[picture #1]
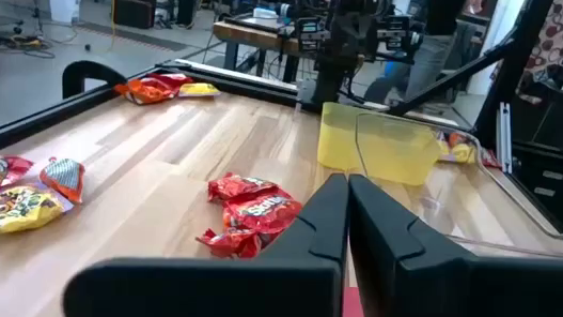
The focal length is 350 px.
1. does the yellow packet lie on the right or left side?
left
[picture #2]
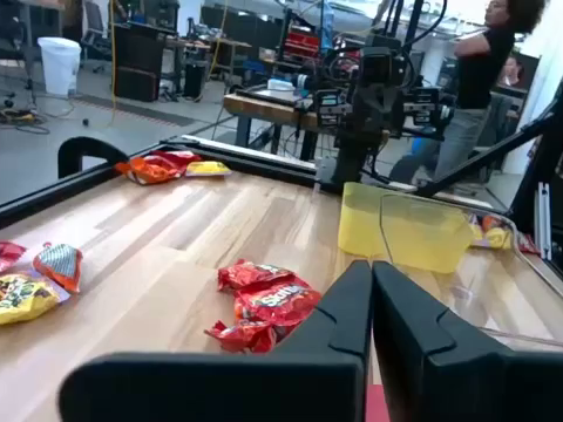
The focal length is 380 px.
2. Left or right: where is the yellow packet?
left
